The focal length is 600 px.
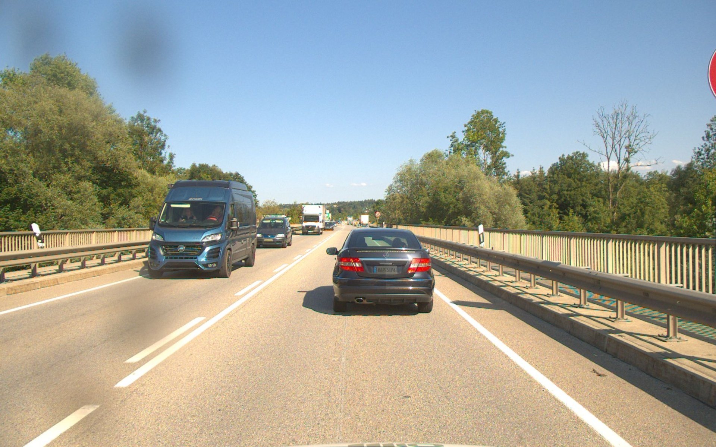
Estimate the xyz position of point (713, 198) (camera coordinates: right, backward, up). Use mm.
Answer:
(16893, -29076, 985)

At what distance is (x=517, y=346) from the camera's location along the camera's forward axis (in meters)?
7.51

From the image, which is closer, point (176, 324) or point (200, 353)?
point (200, 353)

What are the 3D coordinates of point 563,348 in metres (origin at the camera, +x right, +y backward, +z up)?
(2.43, -7.35, -1.49)

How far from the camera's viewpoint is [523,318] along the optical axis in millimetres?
9529

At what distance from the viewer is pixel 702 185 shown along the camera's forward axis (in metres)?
30.1

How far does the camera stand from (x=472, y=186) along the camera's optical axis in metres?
57.1

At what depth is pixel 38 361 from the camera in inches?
257

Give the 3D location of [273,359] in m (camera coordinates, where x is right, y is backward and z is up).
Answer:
(-1.02, -6.82, -1.50)

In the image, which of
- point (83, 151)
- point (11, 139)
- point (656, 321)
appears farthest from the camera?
point (83, 151)

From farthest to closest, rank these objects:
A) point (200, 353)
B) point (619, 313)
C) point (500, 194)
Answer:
1. point (500, 194)
2. point (619, 313)
3. point (200, 353)

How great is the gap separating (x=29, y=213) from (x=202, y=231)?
28.9 meters

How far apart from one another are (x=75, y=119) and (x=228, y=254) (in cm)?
3149

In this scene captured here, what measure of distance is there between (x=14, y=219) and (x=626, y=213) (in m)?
63.1

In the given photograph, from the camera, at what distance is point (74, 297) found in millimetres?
11934

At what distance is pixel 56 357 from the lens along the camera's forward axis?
671 centimetres

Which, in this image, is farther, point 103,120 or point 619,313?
point 103,120

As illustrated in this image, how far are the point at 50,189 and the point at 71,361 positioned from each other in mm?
39037

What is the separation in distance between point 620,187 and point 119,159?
2461 inches

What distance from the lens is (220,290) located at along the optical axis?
13.3 meters

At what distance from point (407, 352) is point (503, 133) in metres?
73.5

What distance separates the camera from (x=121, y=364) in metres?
6.36

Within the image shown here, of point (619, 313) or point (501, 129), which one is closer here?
point (619, 313)
